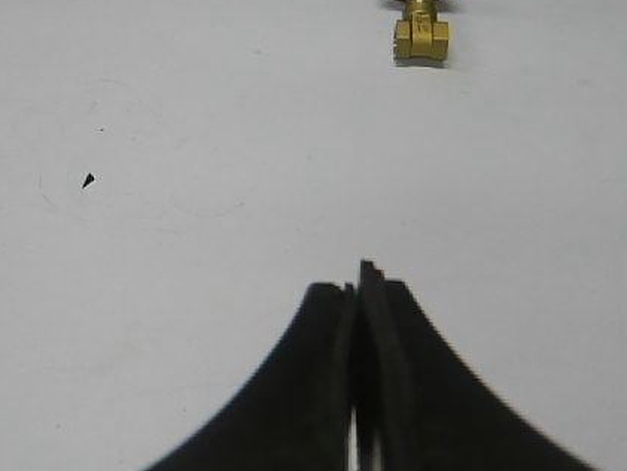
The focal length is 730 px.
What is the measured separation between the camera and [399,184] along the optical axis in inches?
16.01

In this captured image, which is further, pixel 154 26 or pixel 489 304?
pixel 154 26

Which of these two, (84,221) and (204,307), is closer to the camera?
(204,307)

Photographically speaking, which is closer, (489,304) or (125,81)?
(489,304)

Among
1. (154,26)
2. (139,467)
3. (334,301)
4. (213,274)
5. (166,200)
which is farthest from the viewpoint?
(154,26)

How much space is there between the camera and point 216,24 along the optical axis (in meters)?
0.484

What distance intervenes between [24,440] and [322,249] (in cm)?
15.7

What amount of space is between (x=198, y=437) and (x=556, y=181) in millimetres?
364

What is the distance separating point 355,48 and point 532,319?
215 millimetres

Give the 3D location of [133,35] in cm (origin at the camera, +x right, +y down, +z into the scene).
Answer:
(-11.8, -13.1, 47.6)

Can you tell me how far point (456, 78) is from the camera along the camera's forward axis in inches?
17.90

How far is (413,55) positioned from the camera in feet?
1.520

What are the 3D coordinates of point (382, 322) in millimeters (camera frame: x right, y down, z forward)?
(10, 13, 109)

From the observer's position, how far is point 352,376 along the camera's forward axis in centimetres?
11.4

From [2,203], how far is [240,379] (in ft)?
0.540

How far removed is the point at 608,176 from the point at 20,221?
0.321m

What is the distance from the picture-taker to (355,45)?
47.3 cm

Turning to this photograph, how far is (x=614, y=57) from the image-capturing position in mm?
464

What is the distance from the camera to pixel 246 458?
2.85 inches

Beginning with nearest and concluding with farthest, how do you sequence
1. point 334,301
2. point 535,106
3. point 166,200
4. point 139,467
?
point 334,301
point 139,467
point 166,200
point 535,106

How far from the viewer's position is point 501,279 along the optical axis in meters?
0.370

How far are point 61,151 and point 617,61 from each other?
0.350 metres

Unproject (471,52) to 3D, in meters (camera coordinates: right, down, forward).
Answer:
(0.104, -0.120, 0.468)
